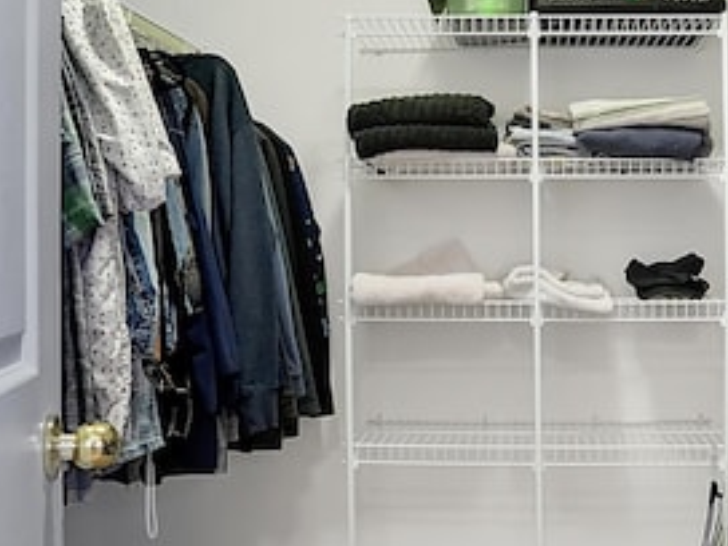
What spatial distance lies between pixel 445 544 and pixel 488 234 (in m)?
0.85

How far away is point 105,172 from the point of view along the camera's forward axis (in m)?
1.50

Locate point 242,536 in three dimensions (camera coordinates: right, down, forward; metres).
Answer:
(-0.32, 0.72, 2.70)

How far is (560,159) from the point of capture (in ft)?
7.46

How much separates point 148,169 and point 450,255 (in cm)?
108

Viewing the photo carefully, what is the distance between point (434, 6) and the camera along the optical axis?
7.81ft

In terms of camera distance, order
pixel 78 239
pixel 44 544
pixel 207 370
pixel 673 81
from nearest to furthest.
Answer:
pixel 44 544, pixel 78 239, pixel 207 370, pixel 673 81

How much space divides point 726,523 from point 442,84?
1340 mm

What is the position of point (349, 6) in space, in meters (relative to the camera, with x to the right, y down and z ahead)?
(-0.03, -0.72, 2.61)

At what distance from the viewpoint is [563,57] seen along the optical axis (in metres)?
2.50

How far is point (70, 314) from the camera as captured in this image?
150 cm

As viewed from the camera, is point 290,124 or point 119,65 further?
point 290,124

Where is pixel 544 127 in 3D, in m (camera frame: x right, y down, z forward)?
(0.45, -0.36, 2.33)

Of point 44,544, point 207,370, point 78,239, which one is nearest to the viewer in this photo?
point 44,544

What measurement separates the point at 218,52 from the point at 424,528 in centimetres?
140

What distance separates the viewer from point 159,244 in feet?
5.71

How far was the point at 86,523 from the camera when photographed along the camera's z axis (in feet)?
8.90

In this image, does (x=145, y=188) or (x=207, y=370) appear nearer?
(x=145, y=188)

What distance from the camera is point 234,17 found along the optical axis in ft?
8.73

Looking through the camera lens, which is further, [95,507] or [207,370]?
[95,507]

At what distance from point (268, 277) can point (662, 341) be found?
113 centimetres

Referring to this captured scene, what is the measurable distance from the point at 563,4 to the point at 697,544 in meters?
1.48

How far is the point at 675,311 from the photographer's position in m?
2.36
